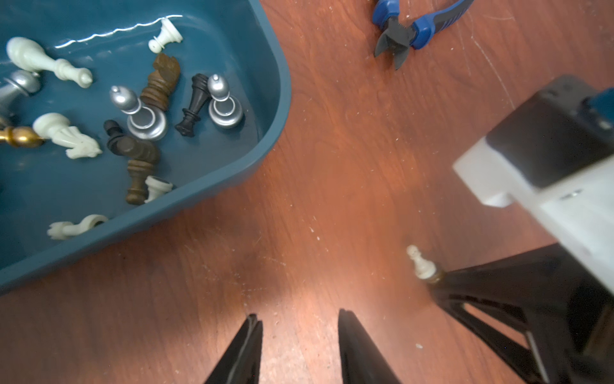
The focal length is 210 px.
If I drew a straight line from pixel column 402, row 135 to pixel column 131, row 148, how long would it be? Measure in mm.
210 millimeters
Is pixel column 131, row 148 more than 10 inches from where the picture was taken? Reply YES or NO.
NO
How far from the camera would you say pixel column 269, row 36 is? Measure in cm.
11.8 centimeters
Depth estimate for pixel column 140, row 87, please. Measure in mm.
167 millimeters
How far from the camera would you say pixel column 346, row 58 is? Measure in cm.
19.9 centimeters
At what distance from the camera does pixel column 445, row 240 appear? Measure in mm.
187 millimeters
